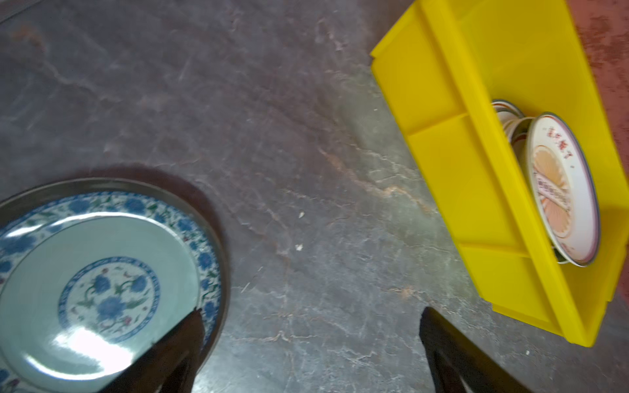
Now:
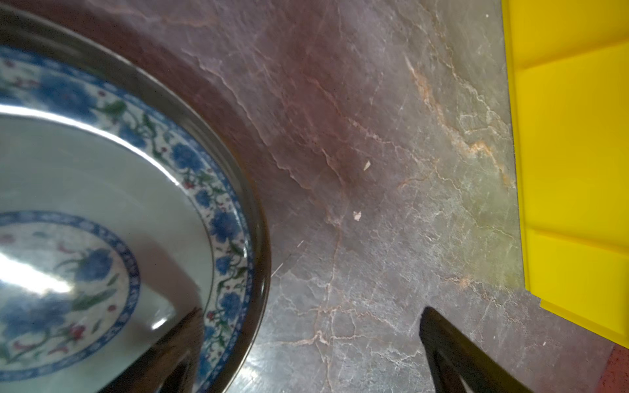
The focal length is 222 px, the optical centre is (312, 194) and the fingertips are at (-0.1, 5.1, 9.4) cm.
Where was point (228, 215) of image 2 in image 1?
[206, 253]
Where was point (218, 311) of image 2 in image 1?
[202, 313]
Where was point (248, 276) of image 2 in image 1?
[218, 289]
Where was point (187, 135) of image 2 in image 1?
[185, 214]
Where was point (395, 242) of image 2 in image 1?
[333, 263]
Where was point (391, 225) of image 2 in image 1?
[327, 251]
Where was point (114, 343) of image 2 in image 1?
[145, 329]
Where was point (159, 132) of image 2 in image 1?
[172, 214]
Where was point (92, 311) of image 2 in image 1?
[135, 309]
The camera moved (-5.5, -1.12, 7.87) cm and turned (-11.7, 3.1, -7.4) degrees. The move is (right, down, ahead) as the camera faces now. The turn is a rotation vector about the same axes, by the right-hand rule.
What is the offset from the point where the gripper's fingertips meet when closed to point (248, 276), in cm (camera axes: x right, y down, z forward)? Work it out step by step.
Match in image 1: (218, 289)
Lens distortion: small, but non-square pixels can throw off triangulation
Depth ≈ 10.0 cm
Right of the camera ≈ -2.9 cm
Down from the camera ≈ 3.4 cm
From the fingertips = (right, down, depth) - fingertips = (-2.9, 3.4, 10.0) - (-0.1, 5.1, 9.4) = (-2.8, -1.7, 0.6) cm
Would closing now pinch that exact spot? maybe
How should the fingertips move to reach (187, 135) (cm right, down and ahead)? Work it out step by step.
Match in image 1: (185, 214)
Lens distortion: small, but non-square pixels can throw off triangulation
Depth ≈ 8.1 cm
Right of the camera ≈ -4.6 cm
Down from the camera ≈ -2.0 cm
From the fingertips = (right, down, depth) - fingertips = (-4.6, -2.0, 8.1) - (-0.1, 5.1, 9.4) = (-4.5, -7.1, -1.3) cm
Would closing now pinch that exact spot? no
